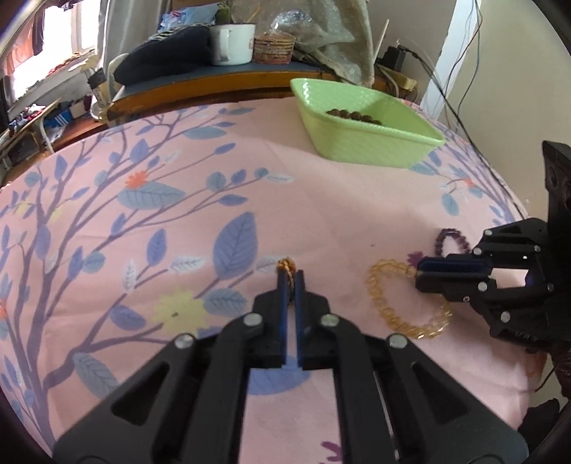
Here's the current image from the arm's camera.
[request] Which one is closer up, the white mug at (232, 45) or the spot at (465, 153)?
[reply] white mug at (232, 45)
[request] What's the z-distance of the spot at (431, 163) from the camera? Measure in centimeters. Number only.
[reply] 25.8
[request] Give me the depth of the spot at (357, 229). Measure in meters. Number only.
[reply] 0.163
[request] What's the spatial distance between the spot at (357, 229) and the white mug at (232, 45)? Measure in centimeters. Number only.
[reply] 36.2
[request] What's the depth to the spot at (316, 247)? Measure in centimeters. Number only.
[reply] 14.8
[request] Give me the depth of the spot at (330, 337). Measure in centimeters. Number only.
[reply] 7.2
